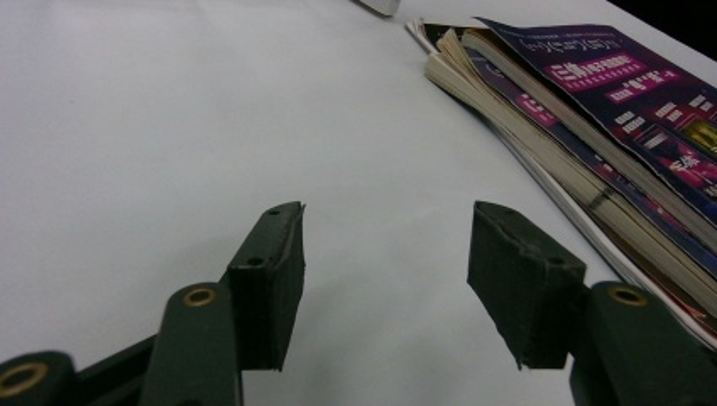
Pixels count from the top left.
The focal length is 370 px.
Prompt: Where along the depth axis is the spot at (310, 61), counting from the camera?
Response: about 22.5 centimeters

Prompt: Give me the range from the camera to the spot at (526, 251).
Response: about 7.4 centimeters

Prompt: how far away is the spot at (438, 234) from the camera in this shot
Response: about 15.6 centimeters

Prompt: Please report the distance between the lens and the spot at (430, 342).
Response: about 12.3 centimeters

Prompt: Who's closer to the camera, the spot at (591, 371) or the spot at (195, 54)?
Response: the spot at (591, 371)

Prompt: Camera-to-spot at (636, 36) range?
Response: about 41.0 centimeters

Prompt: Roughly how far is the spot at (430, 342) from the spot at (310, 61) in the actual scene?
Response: about 17.7 centimeters

